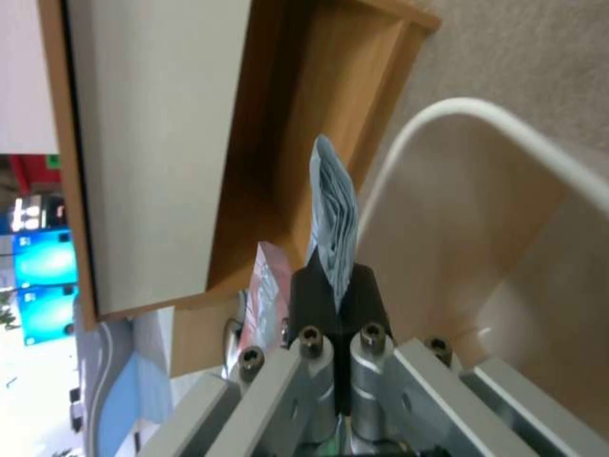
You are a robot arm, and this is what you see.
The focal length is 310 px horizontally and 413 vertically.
**Of point column 254, row 30 and the bag at pixel column 332, row 209, which sits deeper in the scene?**
Point column 254, row 30

**For this image, determine the depth of point column 195, row 239. (Unit: centimeters)**
44.8 cm

**In this picture, how far from the camera is point column 45, row 306? (Unit: centimeters)**
484.9 cm

